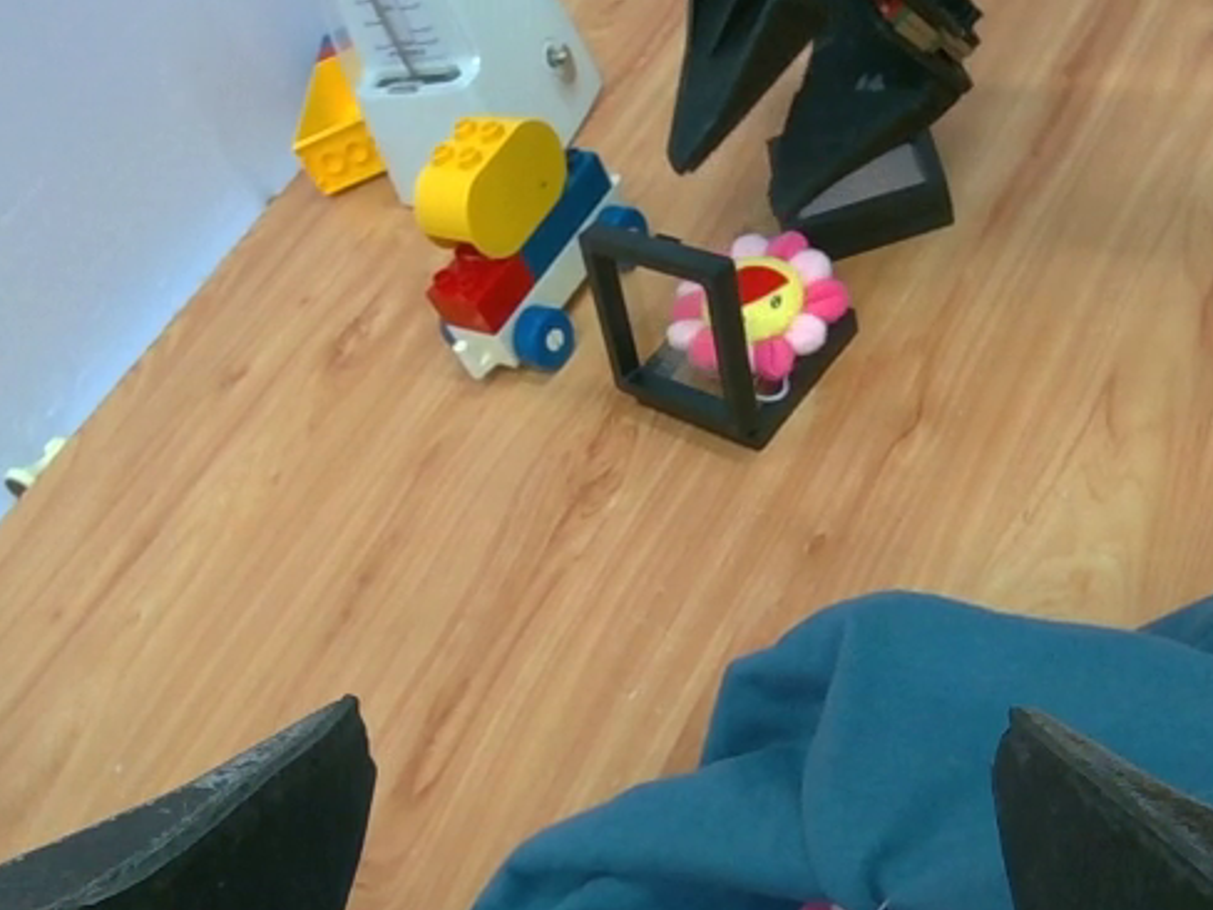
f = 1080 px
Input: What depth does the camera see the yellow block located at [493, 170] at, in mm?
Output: 430
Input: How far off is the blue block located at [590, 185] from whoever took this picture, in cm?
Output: 47.7
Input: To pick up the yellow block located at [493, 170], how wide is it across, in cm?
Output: 5.2
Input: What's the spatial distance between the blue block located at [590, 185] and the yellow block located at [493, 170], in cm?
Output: 6.0
